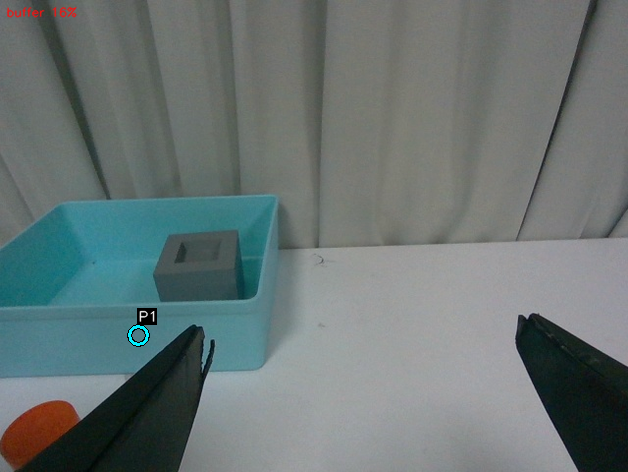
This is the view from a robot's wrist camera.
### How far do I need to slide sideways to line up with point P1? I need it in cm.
left: 18.0

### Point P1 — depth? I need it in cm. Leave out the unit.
37.8

